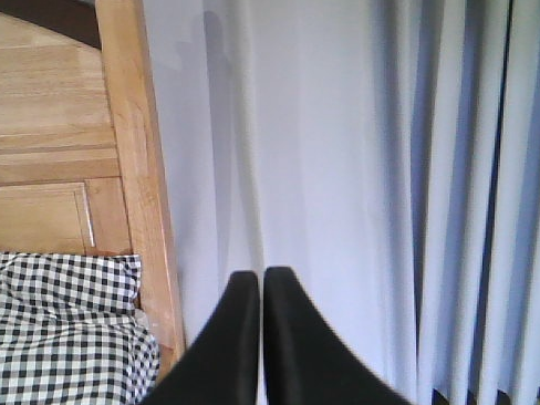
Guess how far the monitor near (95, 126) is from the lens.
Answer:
I don't see a monitor.
Can you estimate how far the point at (261, 137) is from the point at (257, 101)?
Answer:
6.5 centimeters
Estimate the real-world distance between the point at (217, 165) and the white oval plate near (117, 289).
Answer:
There isn't a white oval plate in this view.
Give me the range from the camera to the bedpost near (132, 149).
Answer:
90.3 centimeters
